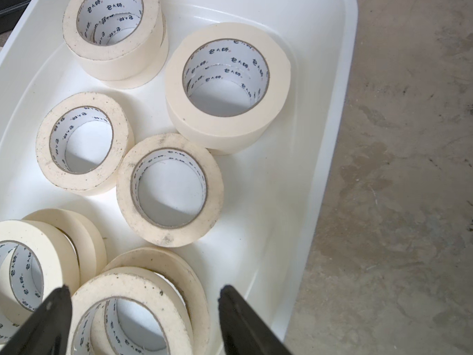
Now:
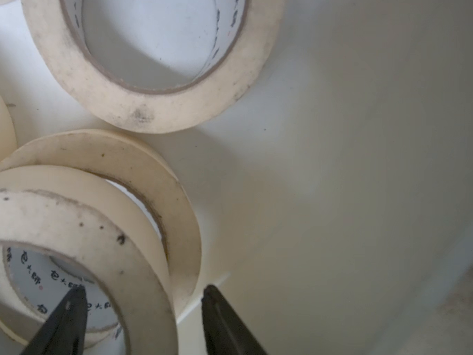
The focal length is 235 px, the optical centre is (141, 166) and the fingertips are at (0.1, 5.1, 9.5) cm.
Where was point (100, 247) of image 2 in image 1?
[153, 297]
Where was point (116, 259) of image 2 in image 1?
[160, 303]
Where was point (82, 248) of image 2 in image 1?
[146, 298]
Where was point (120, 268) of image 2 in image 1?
[162, 307]
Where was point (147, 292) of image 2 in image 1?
[175, 319]
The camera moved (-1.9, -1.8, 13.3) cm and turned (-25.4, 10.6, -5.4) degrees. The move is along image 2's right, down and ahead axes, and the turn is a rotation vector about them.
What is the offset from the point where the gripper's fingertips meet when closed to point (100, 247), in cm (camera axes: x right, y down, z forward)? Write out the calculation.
In image 1: (153, 297)
Lens distortion: small, but non-square pixels can throw off triangulation
Depth by eye ≈ 7.7 cm
Right of the camera = (x - centre x) * depth / focal length = (100 - 141) * 7.7 / 235 = -1.3 cm
Down from the camera = (y - centre y) * depth / focal length = (247 - 166) * 7.7 / 235 = 2.7 cm
Offset = (right, down, depth) - fingertips = (-1.3, 2.7, 7.7) - (0.1, 5.1, 9.5) = (-1.4, -2.4, -1.8) cm
Would the fingertips close on that exact spot? no
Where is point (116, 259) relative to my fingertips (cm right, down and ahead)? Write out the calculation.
In image 1: (160, 303)
Lens distortion: small, but non-square pixels can throw off triangulation
Depth by eye ≈ 7.7 cm
Right of the camera ≈ -0.8 cm
Down from the camera ≈ 2.9 cm
Offset = (right, down, depth) - fingertips = (-0.8, 2.9, 7.7) - (0.1, 5.1, 9.5) = (-0.9, -2.2, -1.8) cm
Would the fingertips close on that exact spot? no
